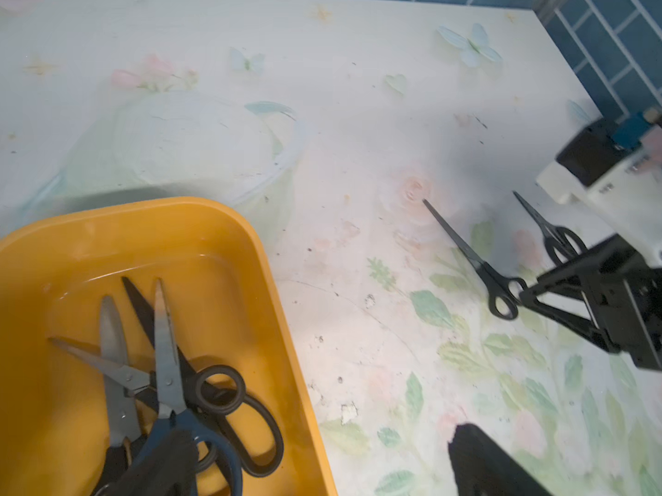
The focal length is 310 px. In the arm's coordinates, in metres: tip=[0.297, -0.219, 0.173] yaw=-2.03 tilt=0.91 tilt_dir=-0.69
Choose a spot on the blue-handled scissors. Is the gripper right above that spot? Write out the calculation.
Blue-handled scissors: at (177, 417)
Spot straight below the gripper: (264, 407)
Offset right in the image ≈ -0.056 m
Offset up in the image ≈ -0.004 m
Image right, in the arm's axes = (cos(yaw), sin(yaw)) = (cos(-2.03), sin(-2.03)) = (-0.443, -0.896)
Image up, in the arm's axes = (-sin(yaw), cos(yaw)) = (0.896, -0.443)
Move = offset right * image right + offset up * image up = -0.056 * (-0.443, -0.896) + (-0.004) * (0.896, -0.443) = (0.021, 0.052) m
Goal = tip + move = (0.297, -0.219) + (0.021, 0.052) = (0.318, -0.167) m
Length of the move = sqrt(0.021^2 + 0.052^2) = 0.056 m
Lined up (within 0.02 m)? 0.056 >= 0.02, so no
